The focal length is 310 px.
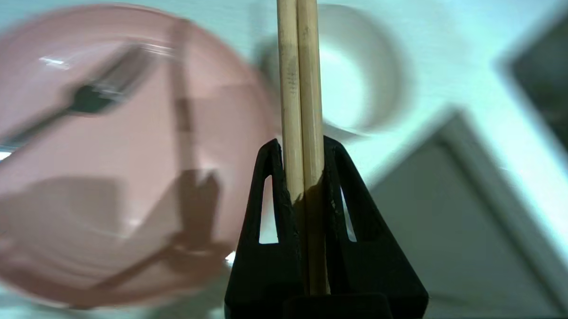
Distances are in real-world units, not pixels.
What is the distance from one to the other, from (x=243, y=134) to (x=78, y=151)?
11.4 centimetres

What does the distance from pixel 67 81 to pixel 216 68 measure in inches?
4.12

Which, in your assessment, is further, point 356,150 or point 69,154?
point 356,150

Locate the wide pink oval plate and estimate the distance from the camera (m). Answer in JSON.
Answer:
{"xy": [115, 154], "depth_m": 0.217}

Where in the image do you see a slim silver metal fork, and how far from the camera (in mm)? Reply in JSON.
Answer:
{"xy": [78, 107], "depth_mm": 215}

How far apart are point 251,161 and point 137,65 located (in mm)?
111

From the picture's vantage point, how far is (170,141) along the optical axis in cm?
22.9

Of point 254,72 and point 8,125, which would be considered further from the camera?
point 254,72

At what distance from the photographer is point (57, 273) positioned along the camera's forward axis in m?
0.184

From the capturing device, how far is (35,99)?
0.205 metres

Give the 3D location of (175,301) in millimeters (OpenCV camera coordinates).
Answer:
(-76, 99, 212)

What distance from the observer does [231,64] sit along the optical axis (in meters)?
0.251

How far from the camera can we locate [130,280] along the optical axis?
7.82 inches

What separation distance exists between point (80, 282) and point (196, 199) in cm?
8.6

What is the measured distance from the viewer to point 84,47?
219mm

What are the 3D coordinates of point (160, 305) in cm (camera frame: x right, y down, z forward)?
(-8.4, 9.9, 20.7)

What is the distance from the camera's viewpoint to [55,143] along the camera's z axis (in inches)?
8.06

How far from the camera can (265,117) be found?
9.76 inches

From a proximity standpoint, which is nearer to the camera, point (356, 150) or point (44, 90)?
point (44, 90)
